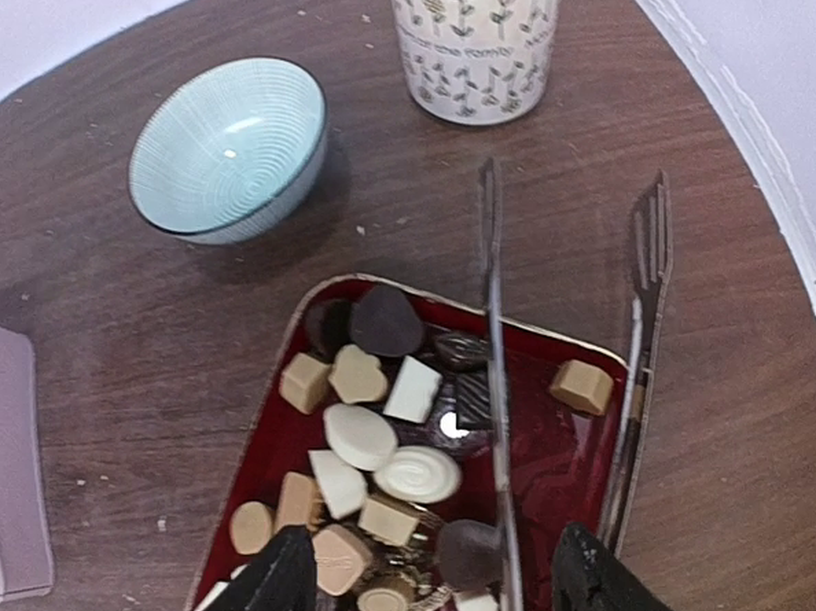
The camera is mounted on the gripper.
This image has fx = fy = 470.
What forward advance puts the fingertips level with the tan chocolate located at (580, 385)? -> 3.8 in in the pointing direction.
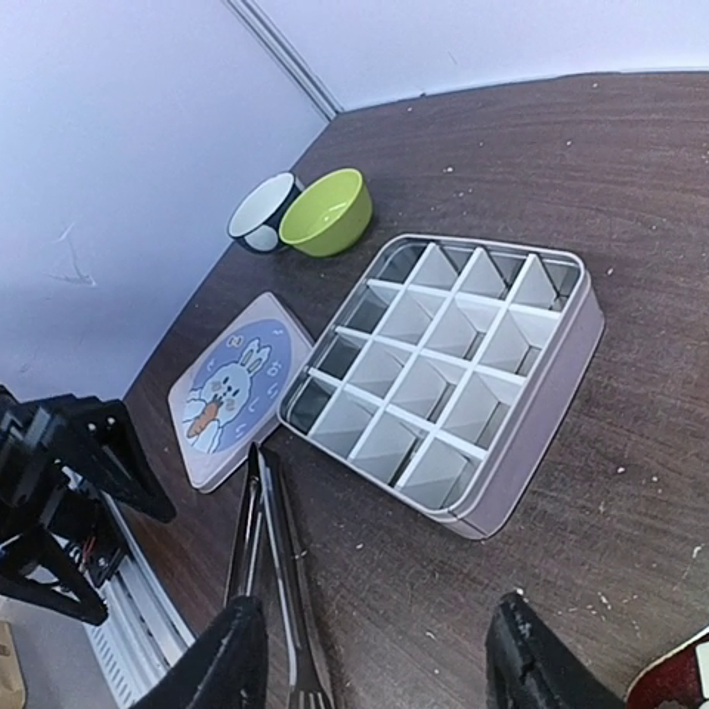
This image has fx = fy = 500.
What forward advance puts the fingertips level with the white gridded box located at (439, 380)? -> 9.5 in in the pointing direction.
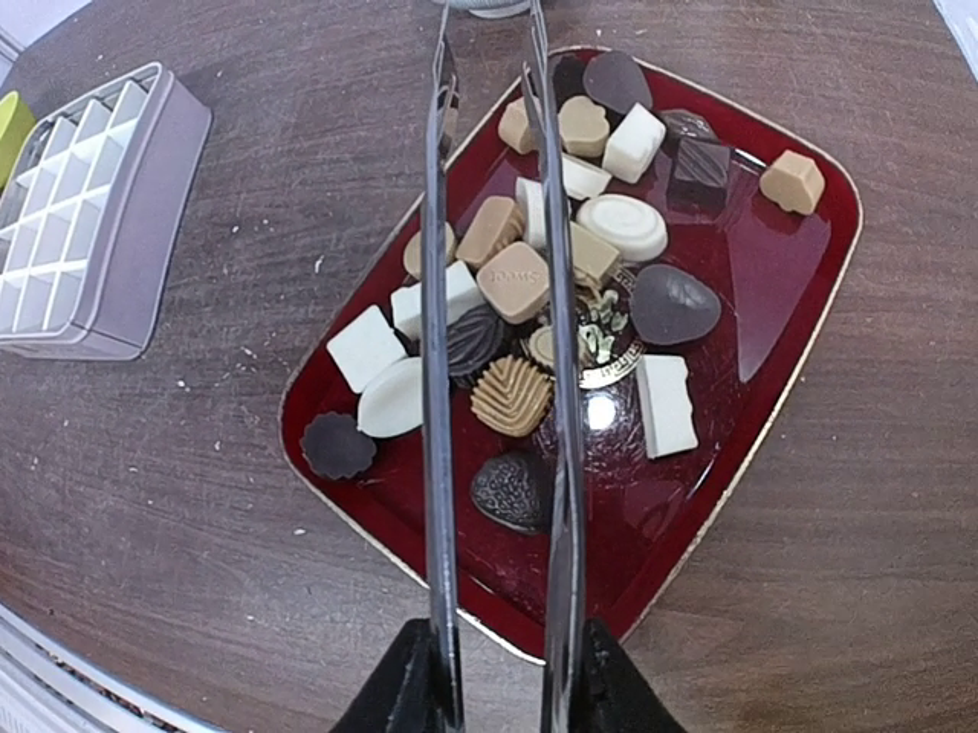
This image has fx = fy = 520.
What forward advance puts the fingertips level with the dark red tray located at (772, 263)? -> 5.3 in in the pointing direction.
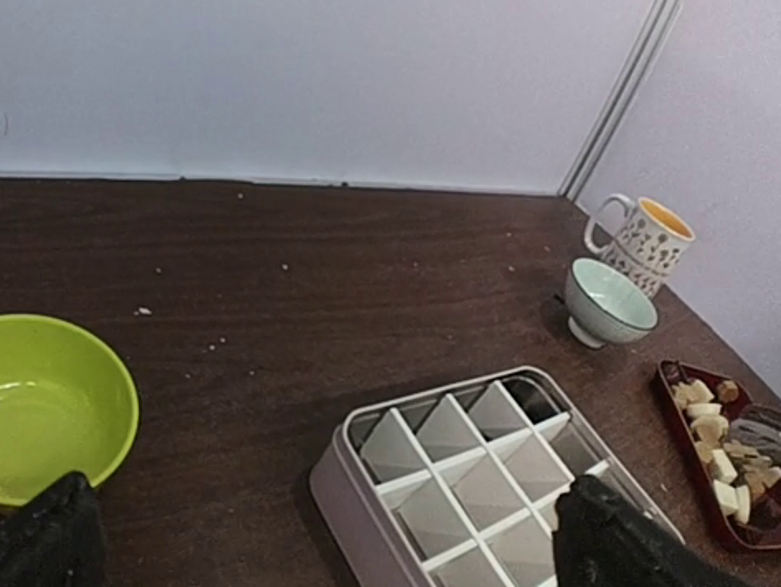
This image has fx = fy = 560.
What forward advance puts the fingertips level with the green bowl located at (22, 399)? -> 5.5 in in the pointing direction.
